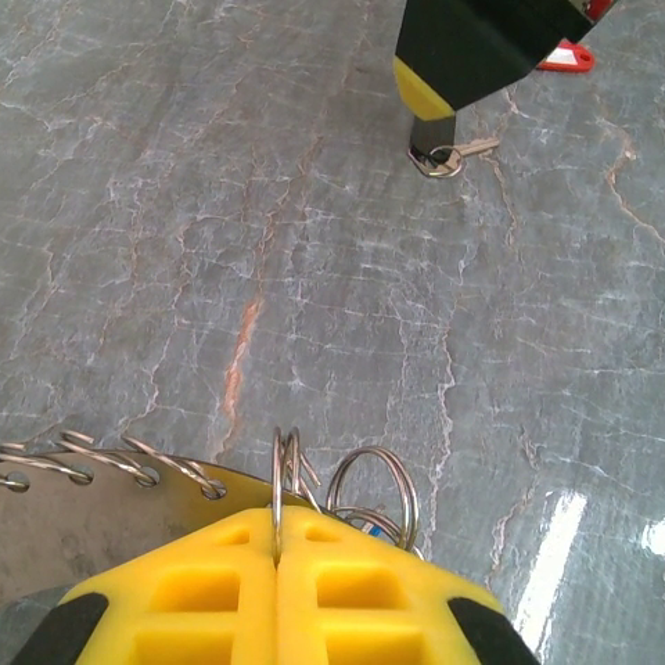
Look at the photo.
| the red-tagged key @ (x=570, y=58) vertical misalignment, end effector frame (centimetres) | up by 8.0 |
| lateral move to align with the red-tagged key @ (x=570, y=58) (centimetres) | right by 17.9 |
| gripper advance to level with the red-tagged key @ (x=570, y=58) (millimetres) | 306 |
